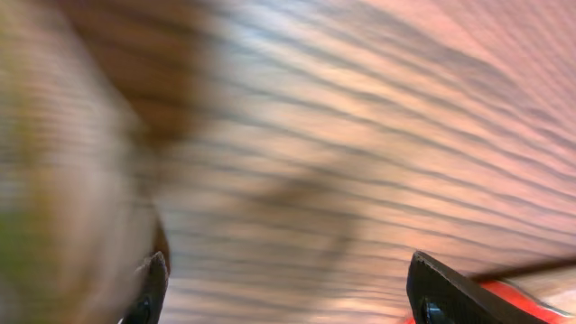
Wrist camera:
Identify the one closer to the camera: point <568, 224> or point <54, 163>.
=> Point <54, 163>.
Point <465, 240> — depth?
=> 15.7 cm.
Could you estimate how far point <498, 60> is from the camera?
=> 12.0 cm.
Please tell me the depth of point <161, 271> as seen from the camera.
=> 9.1 cm.
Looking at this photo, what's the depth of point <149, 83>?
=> 7.7 cm.
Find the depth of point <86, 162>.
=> 7.9 cm.
